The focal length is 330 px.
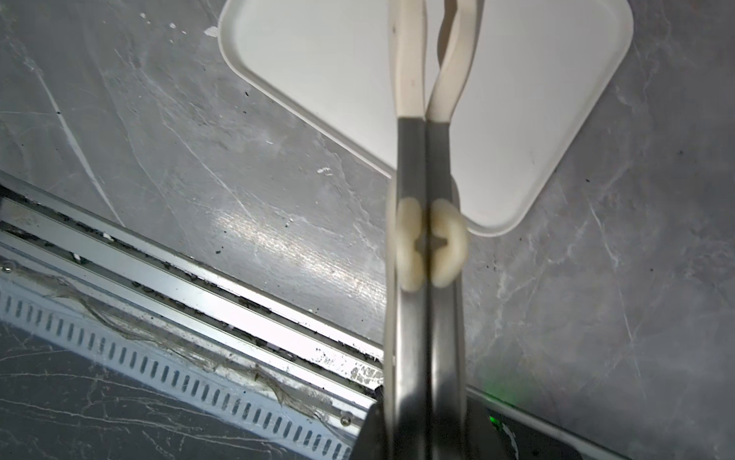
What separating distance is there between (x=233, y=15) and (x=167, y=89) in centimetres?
8.8

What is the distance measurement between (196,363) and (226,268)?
0.093m

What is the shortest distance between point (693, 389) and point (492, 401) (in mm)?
195

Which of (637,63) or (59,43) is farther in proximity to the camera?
(59,43)

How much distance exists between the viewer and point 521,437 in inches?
12.00

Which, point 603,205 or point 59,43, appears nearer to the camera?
point 603,205

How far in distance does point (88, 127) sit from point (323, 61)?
0.230 meters

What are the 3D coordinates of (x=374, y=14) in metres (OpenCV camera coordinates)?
(0.009, -0.175, 0.290)

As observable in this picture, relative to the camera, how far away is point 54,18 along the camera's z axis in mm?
349

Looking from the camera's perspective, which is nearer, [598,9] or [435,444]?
[435,444]

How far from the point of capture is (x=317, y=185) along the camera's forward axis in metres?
0.323

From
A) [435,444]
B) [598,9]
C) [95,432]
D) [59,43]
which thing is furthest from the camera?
[95,432]

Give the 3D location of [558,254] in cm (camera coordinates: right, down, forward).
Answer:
(17.8, 2.1, 28.7)

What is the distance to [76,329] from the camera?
1.249 feet

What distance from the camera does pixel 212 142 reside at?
337mm

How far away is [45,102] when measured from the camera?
362 millimetres

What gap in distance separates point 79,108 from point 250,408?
30.8cm

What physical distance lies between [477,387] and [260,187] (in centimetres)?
27.6

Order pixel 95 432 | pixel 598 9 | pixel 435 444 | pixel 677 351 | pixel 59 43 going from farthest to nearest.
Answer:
pixel 95 432 → pixel 59 43 → pixel 677 351 → pixel 598 9 → pixel 435 444

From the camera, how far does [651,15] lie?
0.248m

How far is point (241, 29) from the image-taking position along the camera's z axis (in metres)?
0.315

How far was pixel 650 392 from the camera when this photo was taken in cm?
28.5

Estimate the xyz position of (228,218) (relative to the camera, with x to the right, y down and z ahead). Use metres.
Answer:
(-0.127, -0.011, 0.343)
